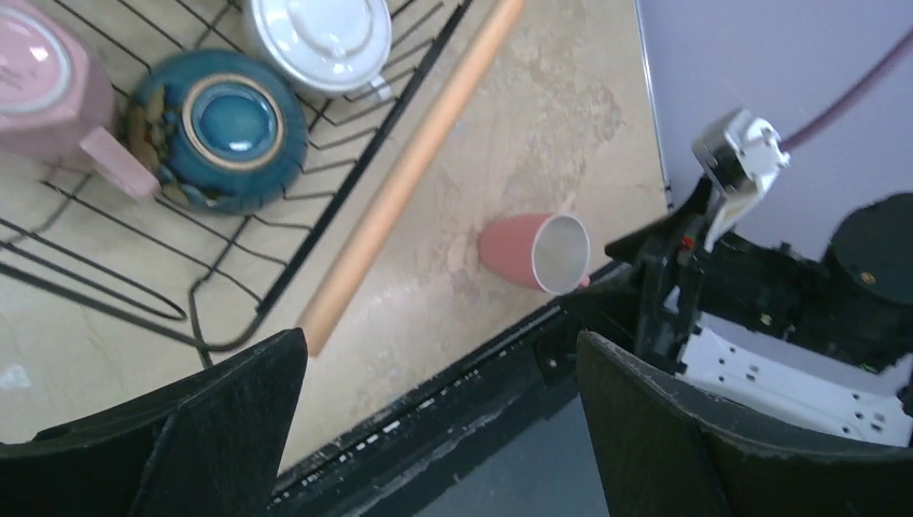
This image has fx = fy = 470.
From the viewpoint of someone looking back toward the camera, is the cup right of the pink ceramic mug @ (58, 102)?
no
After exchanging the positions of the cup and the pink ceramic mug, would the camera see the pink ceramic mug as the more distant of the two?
yes
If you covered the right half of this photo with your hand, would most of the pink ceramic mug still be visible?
yes
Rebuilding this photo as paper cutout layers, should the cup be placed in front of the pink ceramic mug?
no
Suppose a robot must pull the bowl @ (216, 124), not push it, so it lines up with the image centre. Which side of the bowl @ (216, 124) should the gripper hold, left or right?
right
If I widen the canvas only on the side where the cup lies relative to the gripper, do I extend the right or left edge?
right
